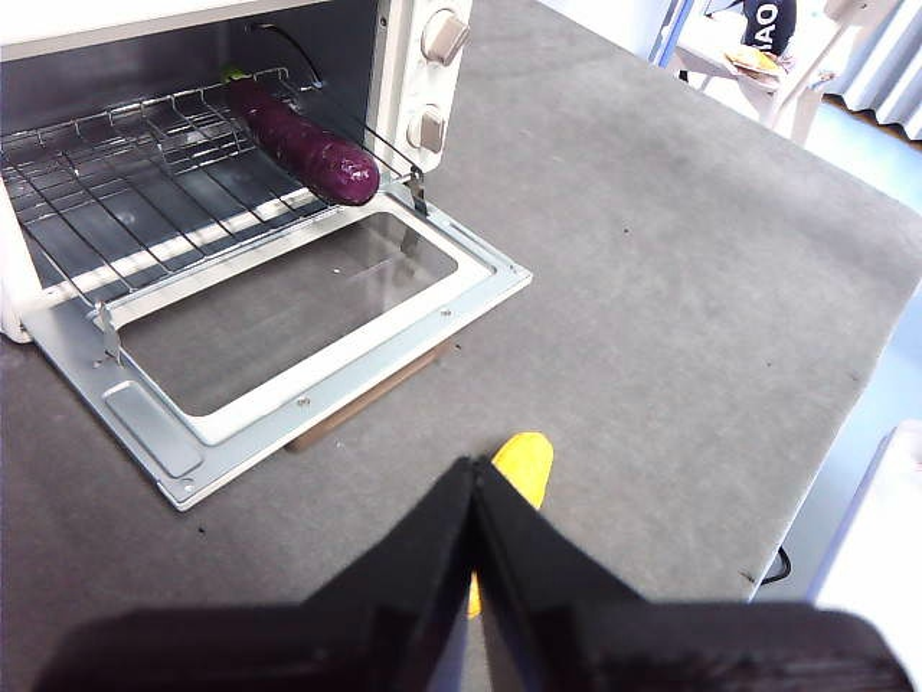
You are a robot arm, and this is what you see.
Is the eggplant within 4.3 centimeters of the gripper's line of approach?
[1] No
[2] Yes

[1] No

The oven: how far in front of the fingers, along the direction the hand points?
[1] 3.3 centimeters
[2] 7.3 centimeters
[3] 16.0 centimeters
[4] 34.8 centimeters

[4] 34.8 centimeters

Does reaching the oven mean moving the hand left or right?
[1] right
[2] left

[2] left

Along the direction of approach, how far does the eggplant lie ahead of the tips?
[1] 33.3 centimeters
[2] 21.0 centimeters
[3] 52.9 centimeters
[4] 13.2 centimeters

[1] 33.3 centimeters

